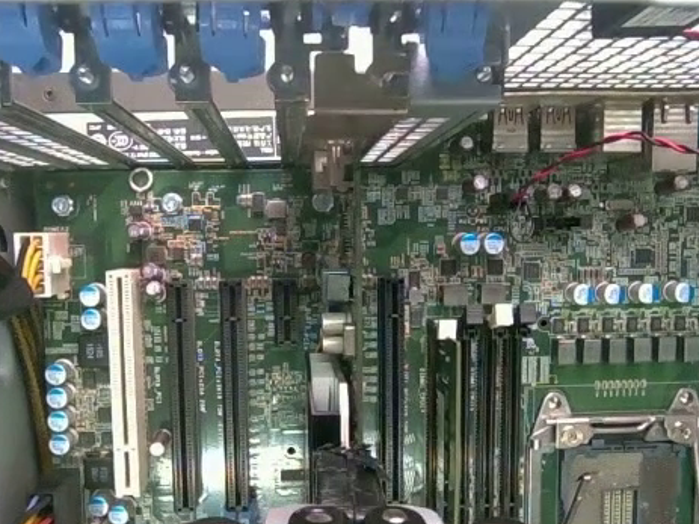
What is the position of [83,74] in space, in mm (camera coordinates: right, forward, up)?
(-53, 118, 38)

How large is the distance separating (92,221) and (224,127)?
9.7cm

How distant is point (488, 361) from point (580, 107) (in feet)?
0.329

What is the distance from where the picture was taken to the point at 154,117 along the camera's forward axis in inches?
5.53

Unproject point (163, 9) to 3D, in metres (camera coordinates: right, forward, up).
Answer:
(-0.035, 0.110, 0.047)

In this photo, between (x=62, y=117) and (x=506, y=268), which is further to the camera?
(x=506, y=268)

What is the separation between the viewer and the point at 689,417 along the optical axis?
24.7 cm

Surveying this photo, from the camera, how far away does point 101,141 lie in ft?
0.551

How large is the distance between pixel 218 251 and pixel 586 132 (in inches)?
5.70

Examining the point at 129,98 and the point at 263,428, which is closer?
the point at 129,98

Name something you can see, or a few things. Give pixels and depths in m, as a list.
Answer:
- green motherboard (286, 219): 0.231 m

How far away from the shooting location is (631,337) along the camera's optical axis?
24.1 centimetres

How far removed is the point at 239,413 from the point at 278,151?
0.339 feet

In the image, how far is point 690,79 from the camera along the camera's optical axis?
0.192m

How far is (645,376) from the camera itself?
247mm

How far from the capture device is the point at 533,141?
0.230m

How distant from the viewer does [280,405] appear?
0.232 meters

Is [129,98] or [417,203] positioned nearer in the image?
[129,98]
